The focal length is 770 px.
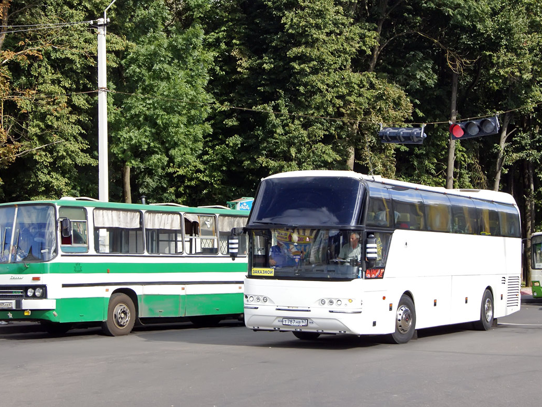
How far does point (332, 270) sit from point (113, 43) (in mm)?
22783

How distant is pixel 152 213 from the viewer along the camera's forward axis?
1806cm

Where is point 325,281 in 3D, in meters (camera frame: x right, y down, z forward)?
(0.97, 1.38, 13.62)

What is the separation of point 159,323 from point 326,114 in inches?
633

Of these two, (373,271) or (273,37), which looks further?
(273,37)

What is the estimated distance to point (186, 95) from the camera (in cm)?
3228

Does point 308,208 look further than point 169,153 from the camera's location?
No

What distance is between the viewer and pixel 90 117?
3429 centimetres

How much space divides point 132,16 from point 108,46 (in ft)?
11.7

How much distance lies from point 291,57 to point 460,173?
1195 cm

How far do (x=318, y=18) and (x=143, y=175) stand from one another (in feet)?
35.1

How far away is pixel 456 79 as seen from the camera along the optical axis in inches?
1532

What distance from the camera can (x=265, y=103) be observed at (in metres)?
35.9

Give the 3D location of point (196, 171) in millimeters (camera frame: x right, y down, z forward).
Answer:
(-3622, -1545, 37124)

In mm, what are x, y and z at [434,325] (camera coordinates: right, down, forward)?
(3470, 2584, 16352)

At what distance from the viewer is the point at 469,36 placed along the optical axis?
38.6 m

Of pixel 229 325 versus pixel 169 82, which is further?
pixel 169 82

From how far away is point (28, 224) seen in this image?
52.4 ft

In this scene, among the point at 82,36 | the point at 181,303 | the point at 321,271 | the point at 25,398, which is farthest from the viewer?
the point at 82,36

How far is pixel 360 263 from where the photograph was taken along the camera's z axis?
13.6 metres

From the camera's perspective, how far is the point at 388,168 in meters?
36.4

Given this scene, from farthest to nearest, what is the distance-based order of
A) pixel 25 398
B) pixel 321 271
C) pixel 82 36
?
pixel 82 36 > pixel 321 271 > pixel 25 398

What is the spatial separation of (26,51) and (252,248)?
18.4 meters
